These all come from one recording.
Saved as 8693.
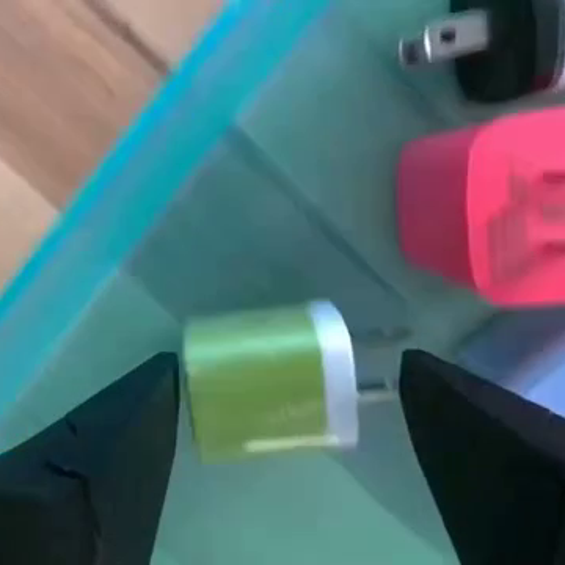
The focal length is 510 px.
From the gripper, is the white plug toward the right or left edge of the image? right
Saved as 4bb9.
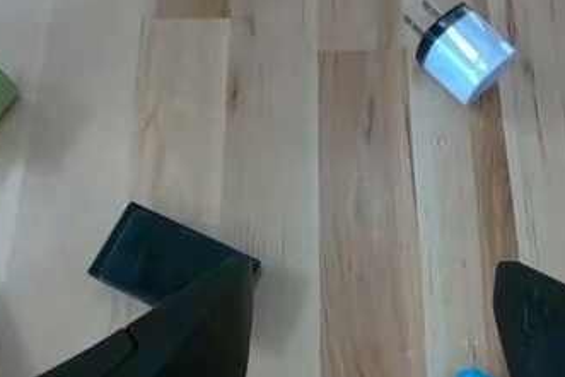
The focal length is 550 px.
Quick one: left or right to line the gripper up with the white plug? right
